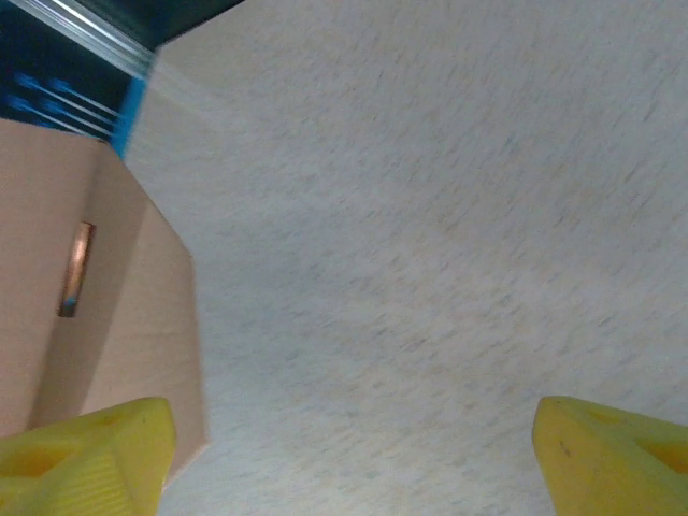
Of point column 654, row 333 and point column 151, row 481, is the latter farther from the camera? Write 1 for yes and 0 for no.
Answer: 0
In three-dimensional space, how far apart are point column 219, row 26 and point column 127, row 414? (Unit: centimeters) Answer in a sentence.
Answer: Going straight from point column 219, row 26 to point column 127, row 414 covers 61.8 cm.
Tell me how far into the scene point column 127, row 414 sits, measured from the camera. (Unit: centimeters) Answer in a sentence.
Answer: The estimated depth of point column 127, row 414 from the camera is 8.1 cm.
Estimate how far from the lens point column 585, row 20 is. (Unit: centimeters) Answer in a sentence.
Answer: Looking through the camera, point column 585, row 20 is about 25.7 cm away.
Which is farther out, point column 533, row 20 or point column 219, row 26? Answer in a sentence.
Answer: Measured from the camera, the farther of point column 533, row 20 and point column 219, row 26 is point column 219, row 26.
